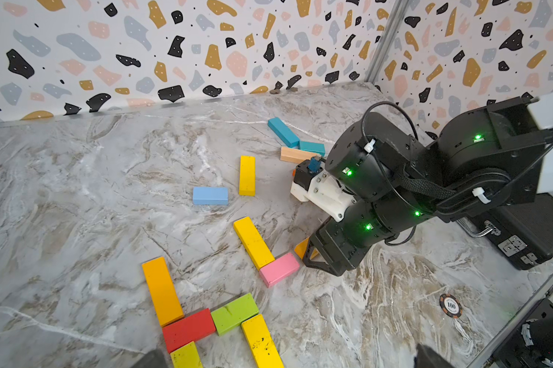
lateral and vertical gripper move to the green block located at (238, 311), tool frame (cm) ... 7.0 to the left and 17.4 down
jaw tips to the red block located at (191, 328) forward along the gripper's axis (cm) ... 16.6
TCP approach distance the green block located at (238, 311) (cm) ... 19.2
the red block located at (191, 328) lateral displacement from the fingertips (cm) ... 12.6 to the left
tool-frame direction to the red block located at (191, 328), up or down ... down
